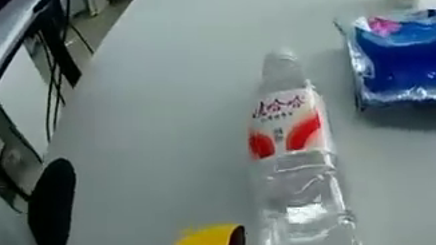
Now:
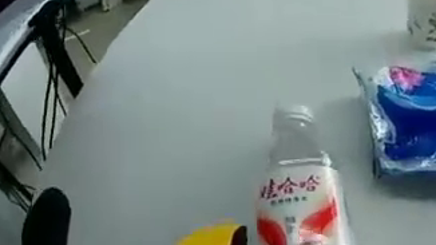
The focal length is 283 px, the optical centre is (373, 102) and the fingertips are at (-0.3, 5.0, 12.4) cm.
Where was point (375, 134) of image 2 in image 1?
[355, 70]
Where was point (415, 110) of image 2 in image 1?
[391, 47]
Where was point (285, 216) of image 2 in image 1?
[273, 129]
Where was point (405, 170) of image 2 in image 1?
[385, 100]
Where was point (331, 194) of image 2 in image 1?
[314, 109]
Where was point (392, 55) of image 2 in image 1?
[371, 12]
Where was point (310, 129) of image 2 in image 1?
[296, 69]
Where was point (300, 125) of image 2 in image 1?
[287, 65]
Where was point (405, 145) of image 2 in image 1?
[384, 79]
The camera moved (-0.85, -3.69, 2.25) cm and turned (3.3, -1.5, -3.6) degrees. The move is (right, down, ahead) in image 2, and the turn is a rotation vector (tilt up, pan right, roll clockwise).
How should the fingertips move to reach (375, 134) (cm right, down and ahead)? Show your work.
Match in image 1: (355, 70)
Lens distortion: small
Corrected for the turn = (355, 70) rotated by (-3.3, 1.5, 3.6) degrees = (364, 86)
Parallax in y = 86 - 134 = -48 px
Pixels from centre = 86 - 102 = -16 px
Depth = (focal length · move down - pixels from centre · move ahead) / parallax = (283 · (-3.69) - (-16) · 2.25) / (-48) = (-1044.27 - (-36)) / (-48) = -1008.27 / (-48) = 21.0 cm
Right of the camera = (x - centre x) · depth / focal length = (375 - 373) · 21.0 / 283 = 0.1 cm
Down from the camera = (y - centre y) · depth / focal length = (134 - 102) · 21.0 / 283 = 2.4 cm
From the fingertips = (right, down, depth) - fingertips = (0.1, 2.4, 21.0) - (-0.3, 5.0, 12.4) = (0.4, -2.6, 8.6) cm
Would the fingertips close on that exact spot? no
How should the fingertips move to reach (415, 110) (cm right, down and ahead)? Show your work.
Match in image 1: (391, 47)
Lens distortion: small
Corrected for the turn = (391, 47) rotated by (-3.3, 1.5, 3.6) degrees = (401, 65)
Parallax in y = 65 - 110 = -45 px
Pixels from centre = 65 - 102 = -37 px
Depth = (focal length · move down - pixels from centre · move ahead) / parallax = (283 · (-3.69) - (-37) · 2.25) / (-45) = (-1044.27 - (-83.25)) / (-45) = -961.02 / (-45) = 21.4 cm
Right of the camera = (x - centre x) · depth / focal length = (415 - 373) · 21.4 / 283 = 3.2 cm
Down from the camera = (y - centre y) · depth / focal length = (110 - 102) · 21.4 / 283 = 0.6 cm
From the fingertips = (right, down, depth) - fingertips = (3.2, 0.6, 21.4) - (-0.3, 5.0, 12.4) = (3.5, -4.4, 9.0) cm
Would the fingertips close on that exact spot? no
